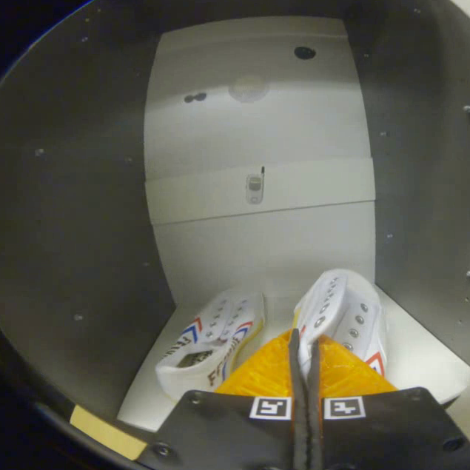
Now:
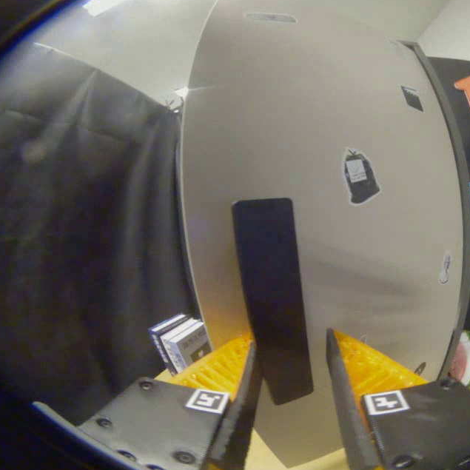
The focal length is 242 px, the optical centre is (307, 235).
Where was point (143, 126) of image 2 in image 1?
out of view
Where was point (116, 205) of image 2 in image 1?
out of view
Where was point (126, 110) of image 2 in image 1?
out of view
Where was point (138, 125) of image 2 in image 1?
out of view
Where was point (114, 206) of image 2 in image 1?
out of view
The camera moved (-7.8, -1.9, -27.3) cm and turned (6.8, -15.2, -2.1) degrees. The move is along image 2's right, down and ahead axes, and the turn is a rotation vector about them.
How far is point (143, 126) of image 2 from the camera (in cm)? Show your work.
Match in image 1: out of view, so can't triangulate
Depth by eye ≈ 68.5 cm
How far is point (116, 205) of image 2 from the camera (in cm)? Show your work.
Match in image 1: out of view, so can't triangulate
Depth by eye ≈ 59.8 cm
